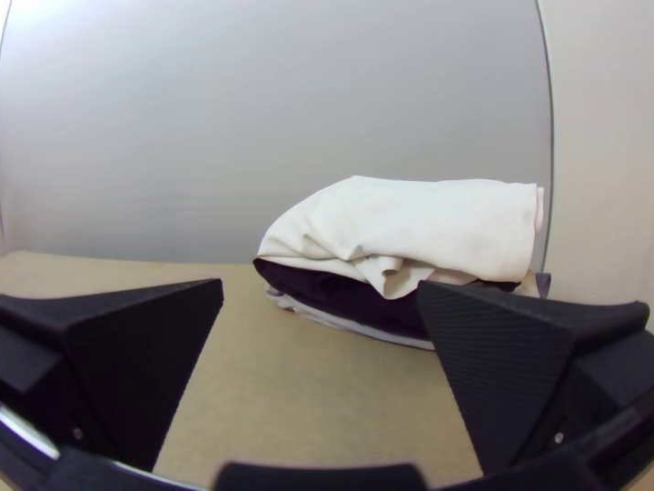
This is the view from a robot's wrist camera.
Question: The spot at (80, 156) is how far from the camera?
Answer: 25.2 in

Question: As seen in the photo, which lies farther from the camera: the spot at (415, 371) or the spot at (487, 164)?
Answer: the spot at (487, 164)

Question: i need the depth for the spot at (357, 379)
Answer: 11.0 in

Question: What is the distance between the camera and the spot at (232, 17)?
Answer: 21.2 in

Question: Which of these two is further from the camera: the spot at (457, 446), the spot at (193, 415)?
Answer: the spot at (193, 415)

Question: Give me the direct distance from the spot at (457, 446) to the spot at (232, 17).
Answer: 31.9 in

